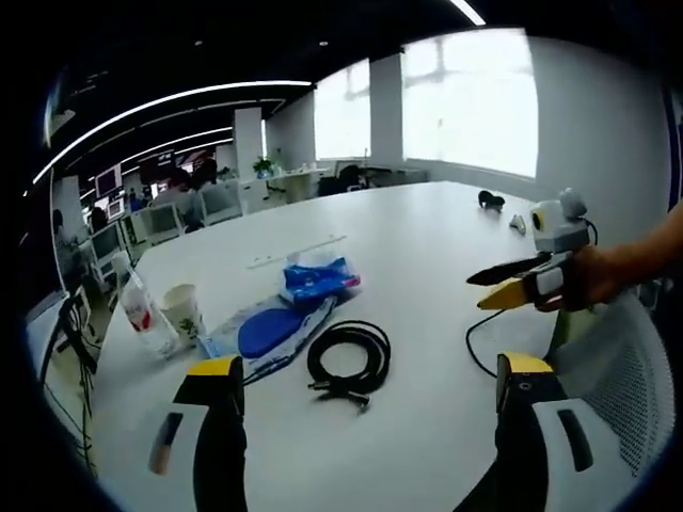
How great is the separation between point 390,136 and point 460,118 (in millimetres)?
1078

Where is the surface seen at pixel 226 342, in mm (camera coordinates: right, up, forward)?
(-203, -118, 275)

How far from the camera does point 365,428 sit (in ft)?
0.618

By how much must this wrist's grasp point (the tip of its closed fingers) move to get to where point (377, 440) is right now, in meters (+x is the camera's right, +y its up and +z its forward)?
(0.016, -0.127, 0.051)

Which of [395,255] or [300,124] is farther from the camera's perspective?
[300,124]

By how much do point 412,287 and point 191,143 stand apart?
22.371ft

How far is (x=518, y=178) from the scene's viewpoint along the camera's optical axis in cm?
178.4

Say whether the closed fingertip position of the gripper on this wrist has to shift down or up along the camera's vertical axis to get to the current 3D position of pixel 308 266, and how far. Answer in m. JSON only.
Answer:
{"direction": "up", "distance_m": 0.045}

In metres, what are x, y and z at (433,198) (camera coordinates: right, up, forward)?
(0.380, 0.349, 1.148)

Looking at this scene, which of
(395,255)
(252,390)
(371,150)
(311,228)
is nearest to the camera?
(252,390)

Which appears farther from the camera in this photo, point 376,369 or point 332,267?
point 332,267

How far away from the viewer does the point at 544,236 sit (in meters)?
0.208

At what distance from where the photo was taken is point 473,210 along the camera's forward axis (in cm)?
94.1

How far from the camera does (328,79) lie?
328.0 centimetres

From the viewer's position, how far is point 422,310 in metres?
0.358

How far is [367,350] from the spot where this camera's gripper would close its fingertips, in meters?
0.165

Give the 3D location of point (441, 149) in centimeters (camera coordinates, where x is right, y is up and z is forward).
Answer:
(94.7, 138.3, 239.3)

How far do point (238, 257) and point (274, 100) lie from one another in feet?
19.177

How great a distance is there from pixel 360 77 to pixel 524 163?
2843mm

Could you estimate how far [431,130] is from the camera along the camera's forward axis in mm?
2374

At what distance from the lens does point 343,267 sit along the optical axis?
42.6cm

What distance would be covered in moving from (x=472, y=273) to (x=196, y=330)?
539 mm

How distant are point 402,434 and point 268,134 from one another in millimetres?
7500

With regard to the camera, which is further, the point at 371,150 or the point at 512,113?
the point at 371,150

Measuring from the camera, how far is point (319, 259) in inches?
16.59

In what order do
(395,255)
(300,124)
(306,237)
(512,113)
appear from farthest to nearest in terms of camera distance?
(300,124), (512,113), (306,237), (395,255)

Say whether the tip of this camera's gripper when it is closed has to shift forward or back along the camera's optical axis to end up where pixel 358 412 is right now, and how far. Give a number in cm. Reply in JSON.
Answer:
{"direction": "forward", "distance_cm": 8.2}
